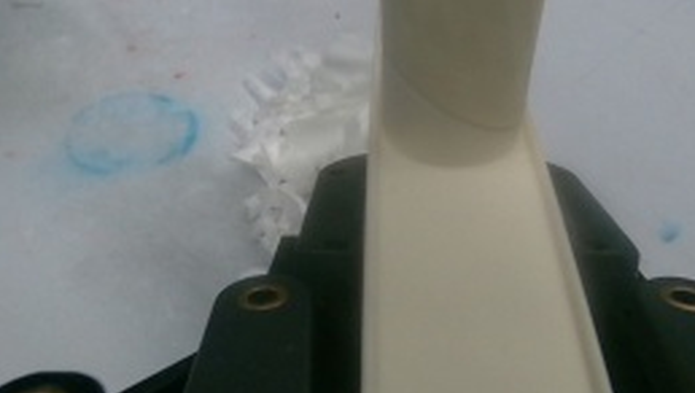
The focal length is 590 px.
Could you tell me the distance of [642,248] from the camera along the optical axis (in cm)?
20.8

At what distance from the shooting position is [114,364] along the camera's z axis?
0.175 meters

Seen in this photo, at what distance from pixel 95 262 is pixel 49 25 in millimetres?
136

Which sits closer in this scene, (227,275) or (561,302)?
(561,302)

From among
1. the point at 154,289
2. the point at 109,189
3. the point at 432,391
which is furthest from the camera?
the point at 109,189

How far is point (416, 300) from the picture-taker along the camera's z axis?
77 mm

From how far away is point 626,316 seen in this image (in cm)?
7.2

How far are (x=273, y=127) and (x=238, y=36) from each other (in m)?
0.070

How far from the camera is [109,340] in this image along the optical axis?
0.588 ft

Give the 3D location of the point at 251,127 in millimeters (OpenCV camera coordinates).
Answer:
(-37, -27, 237)

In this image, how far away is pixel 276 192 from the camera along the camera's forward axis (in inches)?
8.40

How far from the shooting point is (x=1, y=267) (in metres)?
0.194

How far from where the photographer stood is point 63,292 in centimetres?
18.9

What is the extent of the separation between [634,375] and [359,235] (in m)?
0.041

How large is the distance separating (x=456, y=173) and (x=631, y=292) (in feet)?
0.102

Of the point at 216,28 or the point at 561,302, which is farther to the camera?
the point at 216,28

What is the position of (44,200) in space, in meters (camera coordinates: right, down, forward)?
(-0.104, 0.001, 0.211)

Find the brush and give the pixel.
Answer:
(470, 68)
